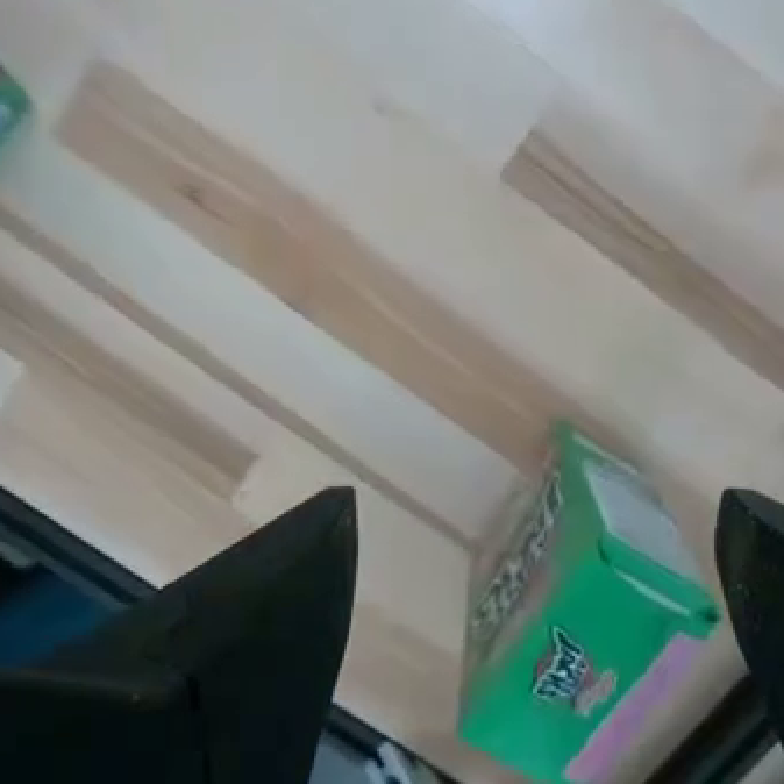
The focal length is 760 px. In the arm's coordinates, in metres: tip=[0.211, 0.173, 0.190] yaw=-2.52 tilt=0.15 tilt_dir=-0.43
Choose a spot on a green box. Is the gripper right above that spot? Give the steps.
Green box: at (594, 619)
Spot straight below the gripper: (533, 328)
Offset right in the image ≈ 0.017 m
Offset up in the image ≈ -0.057 m
Image right, in the arm's axes = (cos(yaw), sin(yaw)) = (cos(-2.52), sin(-2.52)) = (-0.813, -0.582)
Image up, in the arm's axes = (-sin(yaw), cos(yaw)) = (0.582, -0.813)
Move = offset right * image right + offset up * image up = 0.017 * (-0.813, -0.582) + (-0.057) * (0.582, -0.813) = (-0.047, 0.036) m
Target = tip + move = (0.211, 0.173) + (-0.047, 0.036) = (0.164, 0.209) m
Distance to move = sqrt((-0.047)^2 + 0.036^2) = 0.059 m
Lined up (within 0.02 m)? 0.059 >= 0.02, so no
